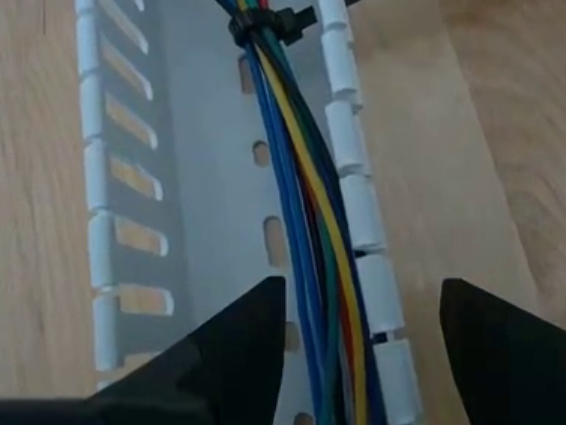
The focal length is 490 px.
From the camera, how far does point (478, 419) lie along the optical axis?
85 mm

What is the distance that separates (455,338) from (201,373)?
0.177ft

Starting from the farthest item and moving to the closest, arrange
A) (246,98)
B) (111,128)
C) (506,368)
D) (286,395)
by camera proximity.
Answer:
(246,98) > (286,395) > (111,128) > (506,368)

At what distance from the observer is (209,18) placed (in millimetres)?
149

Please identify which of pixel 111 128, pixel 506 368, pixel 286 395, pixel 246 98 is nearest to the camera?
pixel 506 368

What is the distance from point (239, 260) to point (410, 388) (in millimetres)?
65

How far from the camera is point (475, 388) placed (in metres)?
0.085

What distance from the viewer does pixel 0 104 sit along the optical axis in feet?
0.516

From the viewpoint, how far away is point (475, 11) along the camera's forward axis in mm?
136

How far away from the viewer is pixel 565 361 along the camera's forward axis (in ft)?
0.210

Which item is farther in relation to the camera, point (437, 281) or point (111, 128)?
point (437, 281)

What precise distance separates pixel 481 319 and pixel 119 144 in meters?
0.078

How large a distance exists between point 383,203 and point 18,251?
4.10 inches

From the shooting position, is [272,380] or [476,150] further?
[476,150]

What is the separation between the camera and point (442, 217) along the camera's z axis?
12.4cm

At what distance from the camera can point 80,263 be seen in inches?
5.49

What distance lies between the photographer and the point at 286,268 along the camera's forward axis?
0.127 m

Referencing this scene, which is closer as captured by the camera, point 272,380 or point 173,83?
point 272,380

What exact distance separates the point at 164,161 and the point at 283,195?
3.5 cm

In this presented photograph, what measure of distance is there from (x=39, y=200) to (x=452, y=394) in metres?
0.125

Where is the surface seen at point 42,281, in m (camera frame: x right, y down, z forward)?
(-0.067, 0.019, 0.141)

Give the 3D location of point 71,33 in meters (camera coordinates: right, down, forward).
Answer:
(-0.067, -0.057, 0.159)

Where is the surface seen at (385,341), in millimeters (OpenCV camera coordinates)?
(16, 21, 77)
